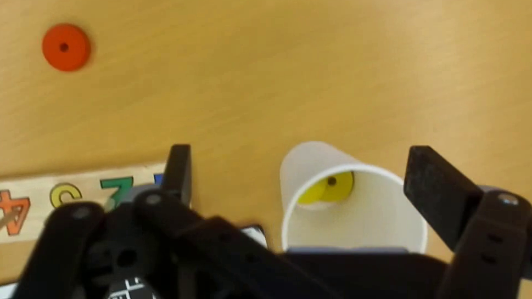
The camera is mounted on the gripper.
With the origin at the red-orange disc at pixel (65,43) and x increasing to the left in the image, is the white cup's x coordinate positive or negative?
=> Negative.
Which object has less sideways clearance from the picture's right border, the white cup or the red-orange disc?
=> The white cup.
